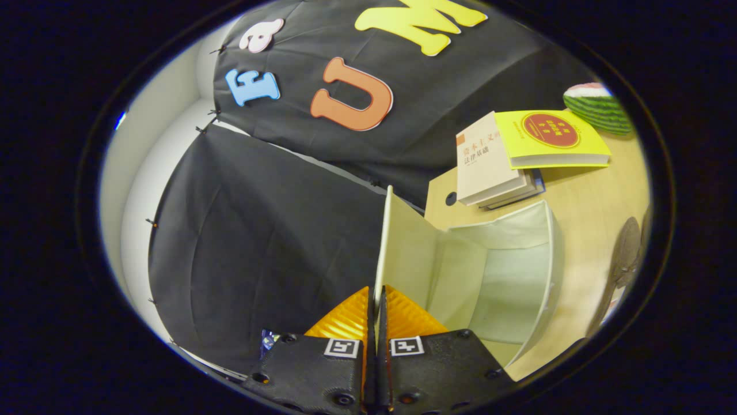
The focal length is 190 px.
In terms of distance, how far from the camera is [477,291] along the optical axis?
1.129 feet

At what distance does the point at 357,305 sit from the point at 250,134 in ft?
4.11

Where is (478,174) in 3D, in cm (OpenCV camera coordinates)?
(23.8, -10.7, 38.5)

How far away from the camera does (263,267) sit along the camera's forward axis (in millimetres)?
746

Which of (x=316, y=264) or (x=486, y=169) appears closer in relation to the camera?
(x=486, y=169)

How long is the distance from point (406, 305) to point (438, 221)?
23.86 inches

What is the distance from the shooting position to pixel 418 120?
0.57 m

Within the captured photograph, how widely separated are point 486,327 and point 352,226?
738mm

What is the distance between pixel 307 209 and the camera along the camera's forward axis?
0.85m

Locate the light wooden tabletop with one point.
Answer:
[587,202]

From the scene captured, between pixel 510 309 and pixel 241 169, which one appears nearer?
pixel 510 309

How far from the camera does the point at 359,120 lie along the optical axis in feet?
2.13

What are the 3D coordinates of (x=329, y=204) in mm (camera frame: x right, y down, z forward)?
(-223, -59, 884)

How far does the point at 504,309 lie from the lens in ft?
0.92

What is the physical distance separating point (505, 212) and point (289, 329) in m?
1.07

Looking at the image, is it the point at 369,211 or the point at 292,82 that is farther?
the point at 369,211

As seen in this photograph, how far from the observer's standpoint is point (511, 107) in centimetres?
37.7

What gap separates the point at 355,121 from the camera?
2.175ft
